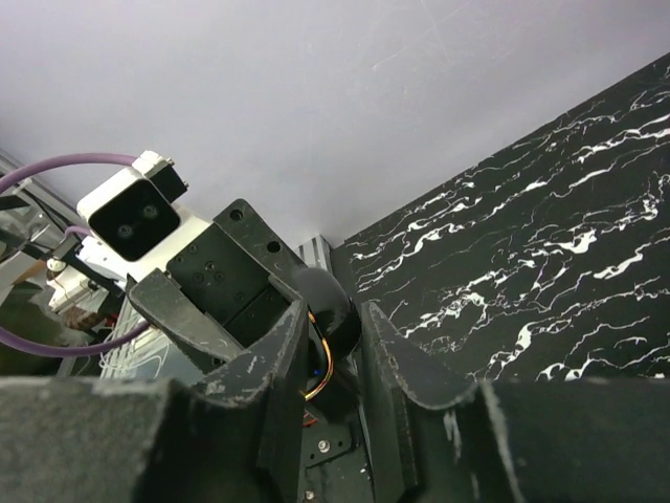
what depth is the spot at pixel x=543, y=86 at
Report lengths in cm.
Roughly 64.9 cm

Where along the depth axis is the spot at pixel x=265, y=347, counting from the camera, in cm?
Roughly 9.8 cm

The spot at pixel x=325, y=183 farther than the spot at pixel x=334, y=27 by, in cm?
Roughly 15.5 cm

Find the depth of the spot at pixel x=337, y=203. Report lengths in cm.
Roughly 74.1 cm

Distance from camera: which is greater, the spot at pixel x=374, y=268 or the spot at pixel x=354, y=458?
The spot at pixel x=374, y=268

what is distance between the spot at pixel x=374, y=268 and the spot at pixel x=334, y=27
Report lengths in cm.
Roughly 35.0 cm

